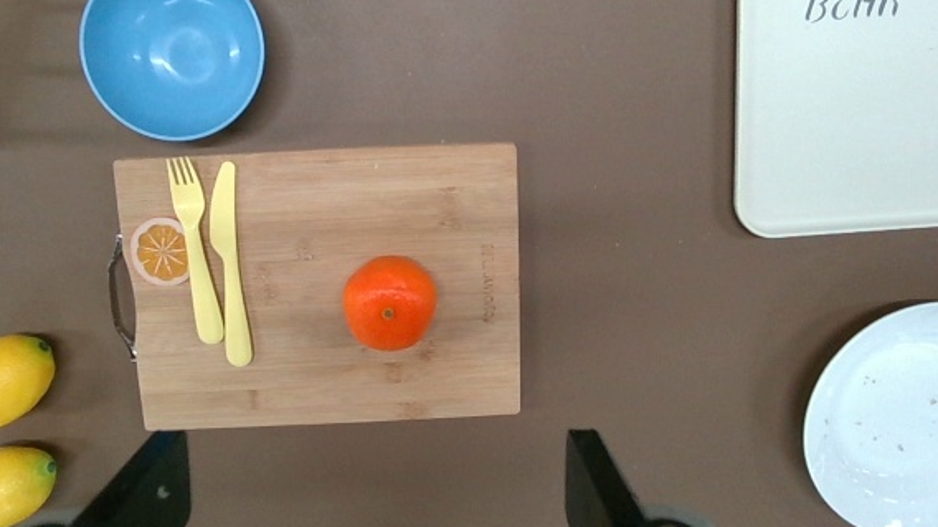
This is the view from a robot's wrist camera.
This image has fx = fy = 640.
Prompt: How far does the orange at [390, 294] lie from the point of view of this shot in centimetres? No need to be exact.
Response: Roughly 49 centimetres

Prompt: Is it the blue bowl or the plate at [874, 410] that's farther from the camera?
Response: The plate

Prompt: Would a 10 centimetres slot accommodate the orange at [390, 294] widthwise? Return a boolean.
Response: True

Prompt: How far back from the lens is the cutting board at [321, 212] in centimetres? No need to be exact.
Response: Roughly 53 centimetres

